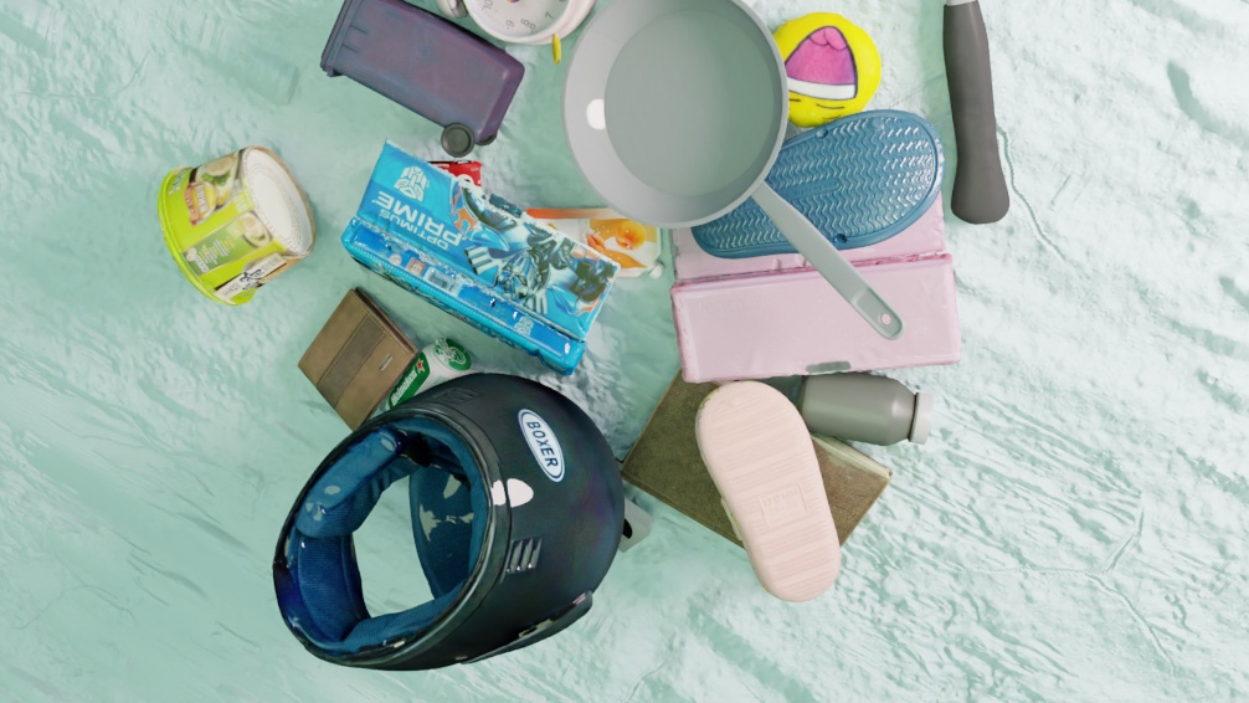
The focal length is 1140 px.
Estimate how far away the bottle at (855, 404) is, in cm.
98.7
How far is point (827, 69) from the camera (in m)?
0.895
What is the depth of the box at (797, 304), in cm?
96.2
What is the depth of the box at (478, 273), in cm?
103.5
